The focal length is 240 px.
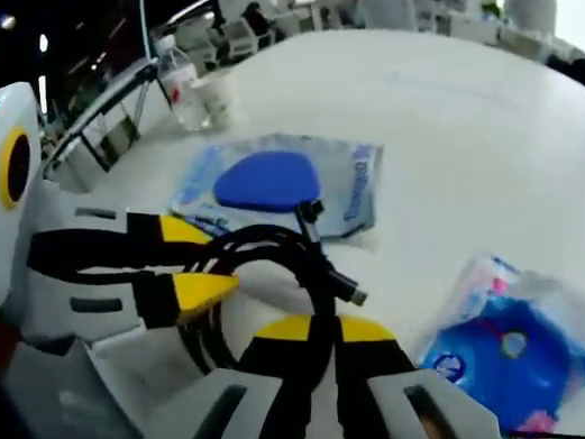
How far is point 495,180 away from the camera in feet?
0.551

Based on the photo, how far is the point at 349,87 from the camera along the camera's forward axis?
0.341 m

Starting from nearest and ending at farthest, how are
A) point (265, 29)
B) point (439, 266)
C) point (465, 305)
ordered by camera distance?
point (465, 305)
point (439, 266)
point (265, 29)

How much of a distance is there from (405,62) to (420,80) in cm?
11.7

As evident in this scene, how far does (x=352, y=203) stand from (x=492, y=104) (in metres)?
0.318

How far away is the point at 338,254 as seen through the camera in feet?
0.567

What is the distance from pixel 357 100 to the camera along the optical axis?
0.306 meters

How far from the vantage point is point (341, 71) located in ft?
1.299

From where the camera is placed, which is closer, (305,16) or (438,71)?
(438,71)

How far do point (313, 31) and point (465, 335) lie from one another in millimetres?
1134

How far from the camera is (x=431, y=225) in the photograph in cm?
16.4

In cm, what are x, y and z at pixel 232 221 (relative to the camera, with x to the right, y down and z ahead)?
(-5.4, 0.2, 21.2)

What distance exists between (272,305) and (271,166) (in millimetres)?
135

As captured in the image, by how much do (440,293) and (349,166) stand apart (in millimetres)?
128

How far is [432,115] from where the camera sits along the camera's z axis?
24.9cm

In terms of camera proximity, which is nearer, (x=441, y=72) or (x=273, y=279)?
(x=273, y=279)

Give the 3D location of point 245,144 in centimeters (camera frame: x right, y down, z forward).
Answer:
(-5.8, -9.0, 27.4)

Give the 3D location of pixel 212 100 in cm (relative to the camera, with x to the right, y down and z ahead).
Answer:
(-12.0, -16.9, 30.1)

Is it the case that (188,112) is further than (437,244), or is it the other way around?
(188,112)

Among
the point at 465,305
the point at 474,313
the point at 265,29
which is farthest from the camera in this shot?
the point at 265,29

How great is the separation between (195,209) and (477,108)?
398 millimetres

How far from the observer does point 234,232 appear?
146mm

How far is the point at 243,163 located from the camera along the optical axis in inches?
9.85
